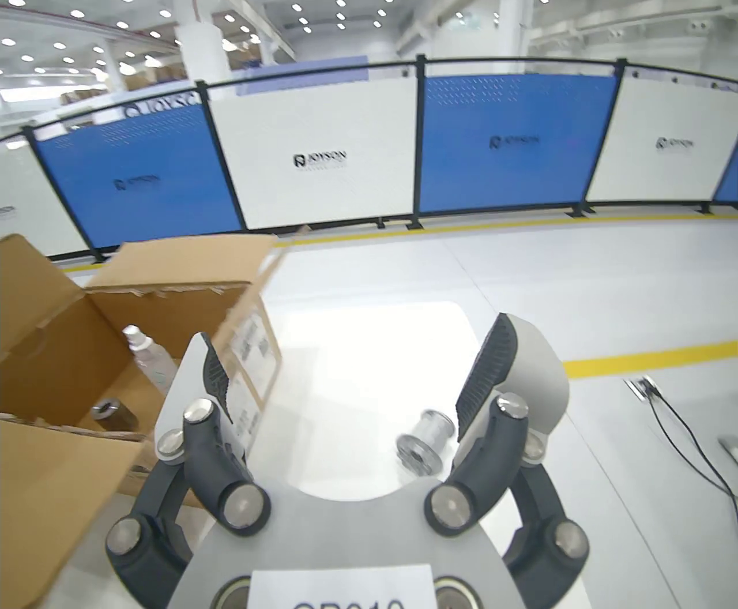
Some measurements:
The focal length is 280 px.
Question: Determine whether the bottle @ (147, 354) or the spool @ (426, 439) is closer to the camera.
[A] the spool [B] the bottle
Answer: A

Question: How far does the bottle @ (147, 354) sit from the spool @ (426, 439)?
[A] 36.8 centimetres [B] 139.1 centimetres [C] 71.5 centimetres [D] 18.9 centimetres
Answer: A

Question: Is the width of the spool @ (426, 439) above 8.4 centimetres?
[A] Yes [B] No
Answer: B

